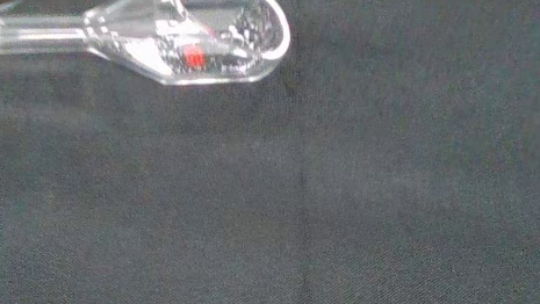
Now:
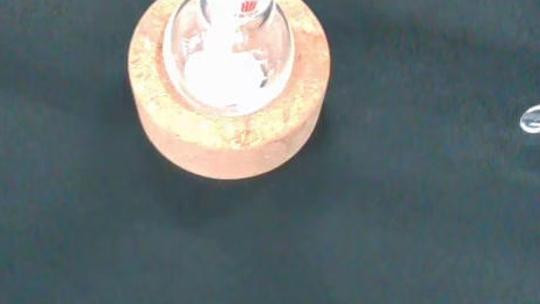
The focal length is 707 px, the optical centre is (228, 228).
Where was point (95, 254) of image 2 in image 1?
out of view
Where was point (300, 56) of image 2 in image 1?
out of view
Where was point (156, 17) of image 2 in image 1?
out of view
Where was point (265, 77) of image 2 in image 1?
out of view
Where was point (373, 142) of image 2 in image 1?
out of view
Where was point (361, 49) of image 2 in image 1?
out of view
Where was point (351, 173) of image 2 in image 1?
out of view
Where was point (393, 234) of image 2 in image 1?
out of view
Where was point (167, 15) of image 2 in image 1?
out of view
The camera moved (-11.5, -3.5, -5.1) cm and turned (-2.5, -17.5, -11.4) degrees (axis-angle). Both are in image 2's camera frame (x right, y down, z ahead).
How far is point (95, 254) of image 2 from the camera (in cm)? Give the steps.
Same point in image 1: out of view, so can't triangulate
Estimated depth ≈ 27.9 cm
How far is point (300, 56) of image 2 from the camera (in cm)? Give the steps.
Same point in image 1: out of view, so can't triangulate
Estimated depth ≈ 27.9 cm
